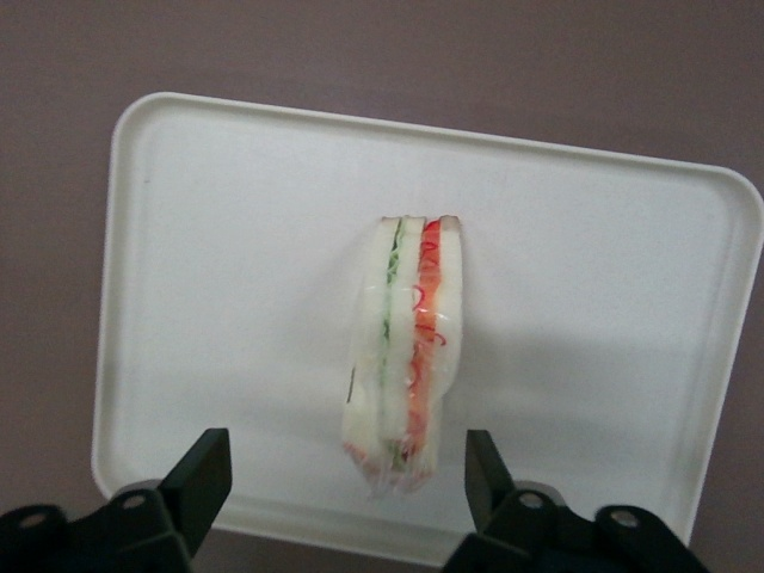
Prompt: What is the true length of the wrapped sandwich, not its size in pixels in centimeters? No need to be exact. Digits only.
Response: 14

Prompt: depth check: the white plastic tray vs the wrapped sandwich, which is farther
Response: white plastic tray

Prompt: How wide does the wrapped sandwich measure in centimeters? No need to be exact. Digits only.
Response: 5

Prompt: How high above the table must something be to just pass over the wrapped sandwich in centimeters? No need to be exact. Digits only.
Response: 10

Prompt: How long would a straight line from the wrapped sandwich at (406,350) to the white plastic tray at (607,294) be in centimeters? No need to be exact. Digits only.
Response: 14

